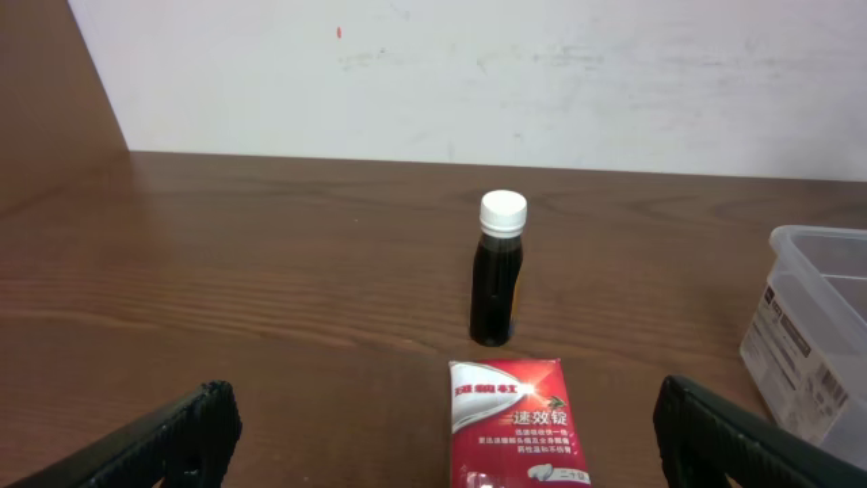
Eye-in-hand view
Measuring the red packet at [516, 445]'s sideways offset from the gripper along the camera's left-to-right axis, is it positive or negative?
positive
Turning the camera which way, left or right, would fail to move the container at [805, 340] toward the centre of the frame?
left
